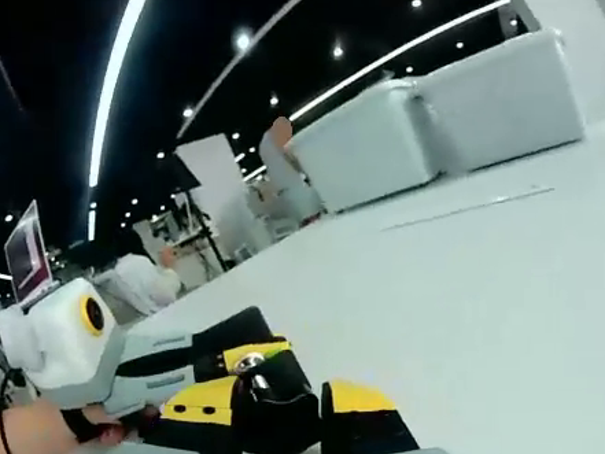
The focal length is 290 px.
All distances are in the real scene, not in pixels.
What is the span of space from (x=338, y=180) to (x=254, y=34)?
9.798 feet

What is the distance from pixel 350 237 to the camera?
52.5cm

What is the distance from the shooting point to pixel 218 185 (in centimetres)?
464.5

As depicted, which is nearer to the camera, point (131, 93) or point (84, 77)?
point (84, 77)

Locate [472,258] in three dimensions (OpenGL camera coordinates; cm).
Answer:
(15.5, -2.7, -22.9)

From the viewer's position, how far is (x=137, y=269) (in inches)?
52.94

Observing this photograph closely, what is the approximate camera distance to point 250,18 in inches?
105.47

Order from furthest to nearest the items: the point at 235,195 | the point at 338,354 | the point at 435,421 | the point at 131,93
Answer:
the point at 235,195, the point at 131,93, the point at 338,354, the point at 435,421

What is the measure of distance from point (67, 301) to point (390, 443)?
0.574 ft

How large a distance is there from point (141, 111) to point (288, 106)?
8.465 feet

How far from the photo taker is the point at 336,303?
276mm

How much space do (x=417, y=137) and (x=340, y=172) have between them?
0.822ft

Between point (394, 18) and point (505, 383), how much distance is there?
4.874 m

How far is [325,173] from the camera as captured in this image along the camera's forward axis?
86.9 cm

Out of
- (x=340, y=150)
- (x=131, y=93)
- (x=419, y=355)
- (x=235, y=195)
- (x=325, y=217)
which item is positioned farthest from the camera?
(x=235, y=195)

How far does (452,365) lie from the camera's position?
0.127 meters

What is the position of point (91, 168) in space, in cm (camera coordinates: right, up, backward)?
(-317.1, 94.3, -346.8)

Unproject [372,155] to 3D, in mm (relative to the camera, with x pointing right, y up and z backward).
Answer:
(188, 192, -746)

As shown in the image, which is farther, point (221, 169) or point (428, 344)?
point (221, 169)

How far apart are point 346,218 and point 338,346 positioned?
0.572m

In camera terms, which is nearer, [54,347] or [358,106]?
[54,347]

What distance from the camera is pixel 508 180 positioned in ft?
1.296

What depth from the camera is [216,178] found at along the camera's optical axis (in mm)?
4653
